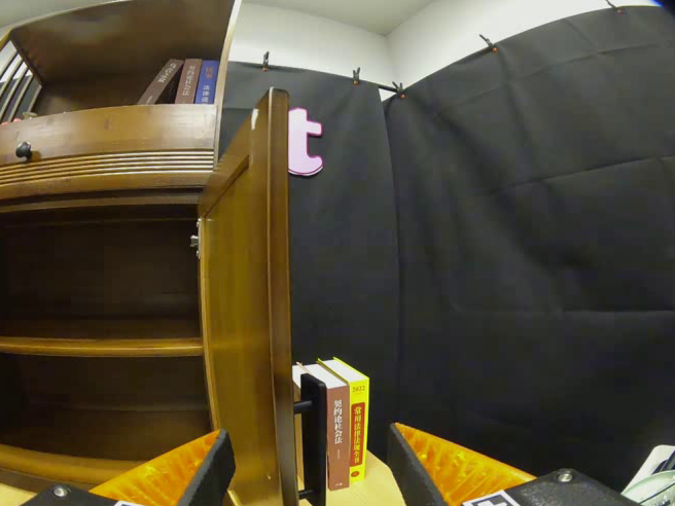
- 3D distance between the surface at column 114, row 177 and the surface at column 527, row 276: 90.2 centimeters
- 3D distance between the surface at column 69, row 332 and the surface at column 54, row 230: 37.6 centimeters
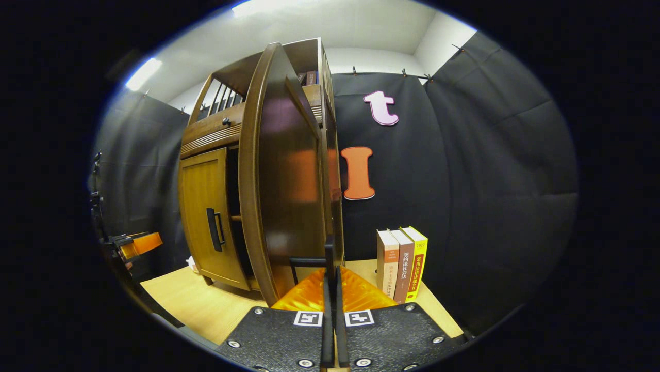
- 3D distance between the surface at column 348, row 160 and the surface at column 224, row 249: 76.4 centimeters
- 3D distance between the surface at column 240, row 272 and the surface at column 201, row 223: 22.9 centimeters
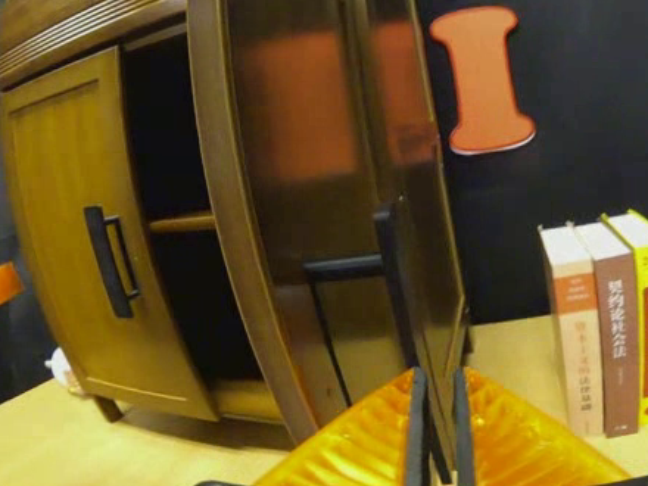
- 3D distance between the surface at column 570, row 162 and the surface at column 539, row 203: 11.4 centimeters
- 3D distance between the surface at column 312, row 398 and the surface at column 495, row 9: 90.5 centimeters
